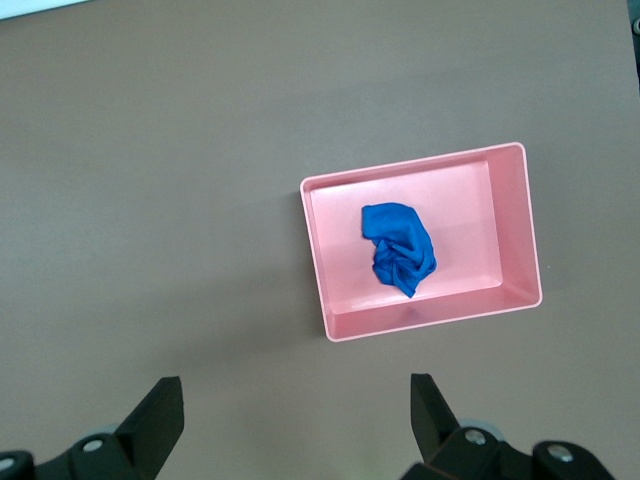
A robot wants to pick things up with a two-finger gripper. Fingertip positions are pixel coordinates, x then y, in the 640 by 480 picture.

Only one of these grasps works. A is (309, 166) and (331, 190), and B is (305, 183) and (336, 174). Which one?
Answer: A

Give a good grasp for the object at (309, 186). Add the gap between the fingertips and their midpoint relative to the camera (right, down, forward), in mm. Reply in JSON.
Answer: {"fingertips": [[333, 166], [340, 185]], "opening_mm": 29, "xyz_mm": [21, -95, 561]}

